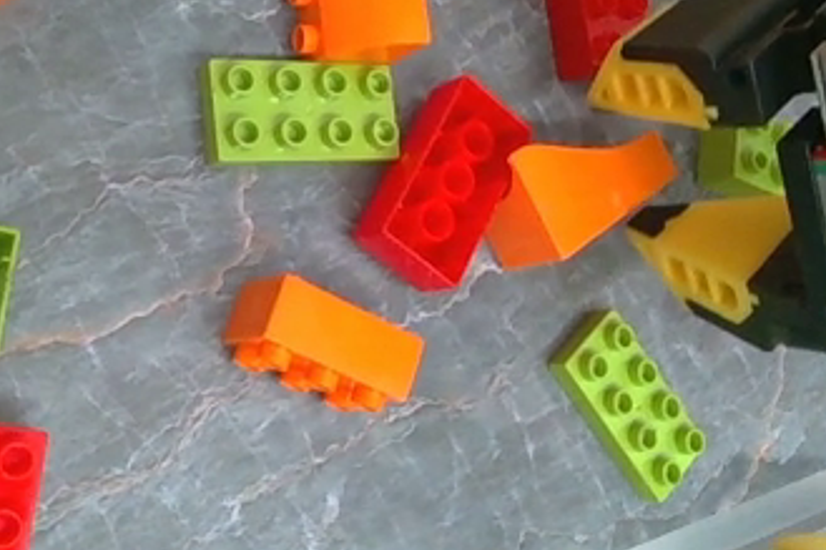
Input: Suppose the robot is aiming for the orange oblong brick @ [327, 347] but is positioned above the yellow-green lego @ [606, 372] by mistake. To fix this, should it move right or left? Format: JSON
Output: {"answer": "left"}
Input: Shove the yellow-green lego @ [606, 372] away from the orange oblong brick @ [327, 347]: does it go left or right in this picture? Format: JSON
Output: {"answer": "right"}
